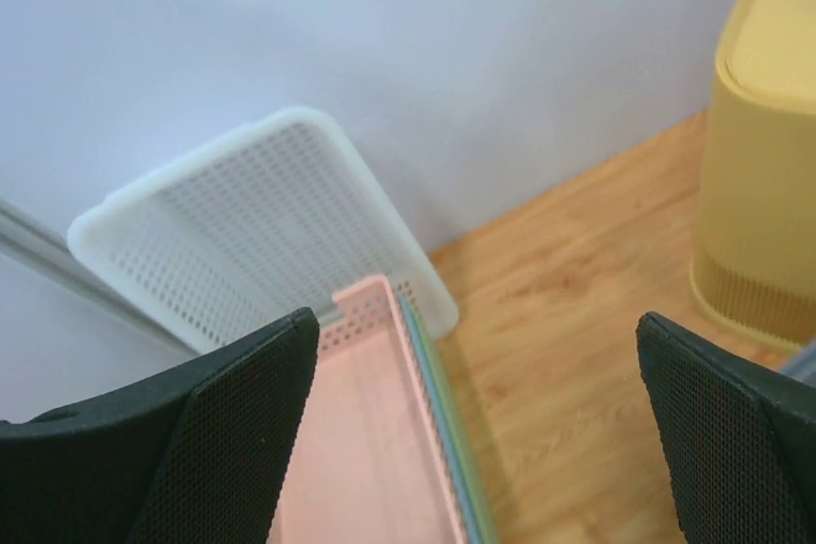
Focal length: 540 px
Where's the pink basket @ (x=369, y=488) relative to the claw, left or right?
left
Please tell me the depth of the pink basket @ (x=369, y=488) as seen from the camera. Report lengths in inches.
20.7 inches
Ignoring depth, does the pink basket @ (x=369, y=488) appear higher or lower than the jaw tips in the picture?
lower
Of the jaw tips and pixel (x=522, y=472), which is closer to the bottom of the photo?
pixel (x=522, y=472)
